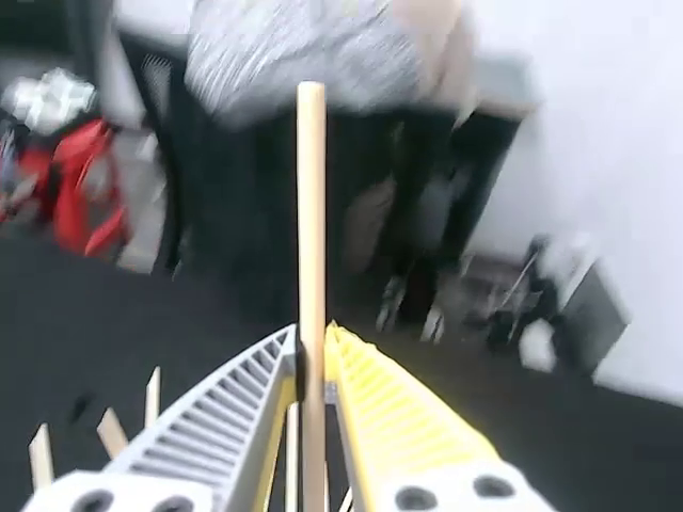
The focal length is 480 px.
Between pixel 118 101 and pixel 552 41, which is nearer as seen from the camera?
pixel 552 41

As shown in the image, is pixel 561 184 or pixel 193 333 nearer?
pixel 193 333

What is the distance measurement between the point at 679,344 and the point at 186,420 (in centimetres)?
119.2

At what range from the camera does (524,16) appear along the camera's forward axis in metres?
1.470

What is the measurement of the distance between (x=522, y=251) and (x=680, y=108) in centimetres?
68.8

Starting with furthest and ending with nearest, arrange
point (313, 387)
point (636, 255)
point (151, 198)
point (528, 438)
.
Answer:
point (151, 198) → point (636, 255) → point (528, 438) → point (313, 387)

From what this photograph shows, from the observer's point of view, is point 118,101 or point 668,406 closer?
point 668,406

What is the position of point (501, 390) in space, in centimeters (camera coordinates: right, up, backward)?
(19.0, -15.6, -54.0)

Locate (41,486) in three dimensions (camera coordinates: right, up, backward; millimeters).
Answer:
(-227, -186, -381)

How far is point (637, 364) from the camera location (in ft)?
3.734

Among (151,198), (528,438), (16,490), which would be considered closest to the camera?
(16,490)

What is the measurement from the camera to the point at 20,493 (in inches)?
14.72

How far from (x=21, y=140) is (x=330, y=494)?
52.85 inches

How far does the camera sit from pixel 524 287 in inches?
66.35

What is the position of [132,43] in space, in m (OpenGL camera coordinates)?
(-0.274, 0.288, -0.679)

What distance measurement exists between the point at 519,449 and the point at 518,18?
4.594 ft

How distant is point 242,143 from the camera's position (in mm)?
671

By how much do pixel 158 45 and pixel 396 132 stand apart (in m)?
0.346

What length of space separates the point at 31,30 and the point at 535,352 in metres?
1.841

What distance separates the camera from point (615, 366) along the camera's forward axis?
1.226 meters

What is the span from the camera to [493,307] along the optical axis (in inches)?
68.86

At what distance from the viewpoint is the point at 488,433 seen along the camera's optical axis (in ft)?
1.617

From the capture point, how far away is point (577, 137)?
4.801 ft
